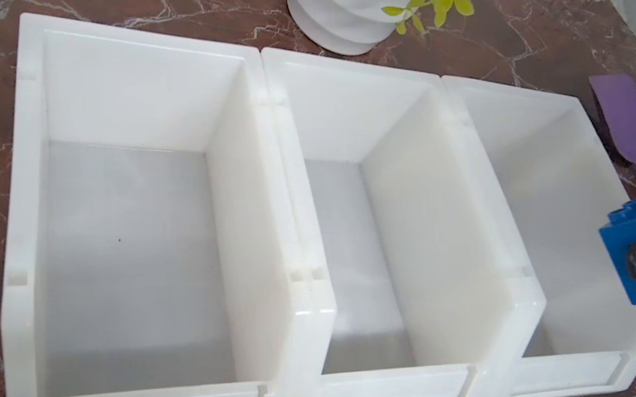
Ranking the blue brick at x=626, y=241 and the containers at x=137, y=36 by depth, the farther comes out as the blue brick.
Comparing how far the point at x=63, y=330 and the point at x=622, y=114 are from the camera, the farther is the point at x=622, y=114.
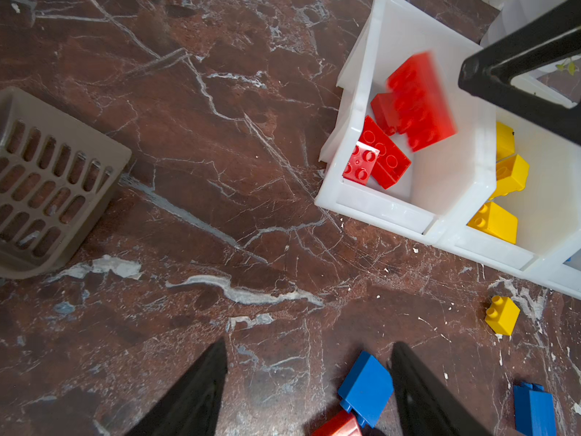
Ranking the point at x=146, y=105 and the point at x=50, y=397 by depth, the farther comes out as the point at x=146, y=105.
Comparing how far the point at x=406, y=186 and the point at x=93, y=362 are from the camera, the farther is the point at x=406, y=186.
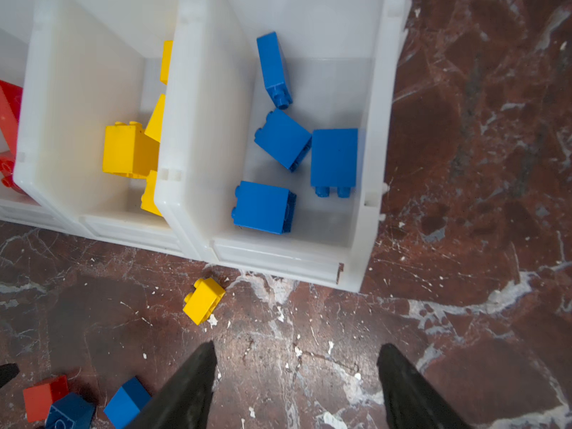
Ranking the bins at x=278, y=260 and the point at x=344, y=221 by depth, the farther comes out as the point at x=344, y=221.
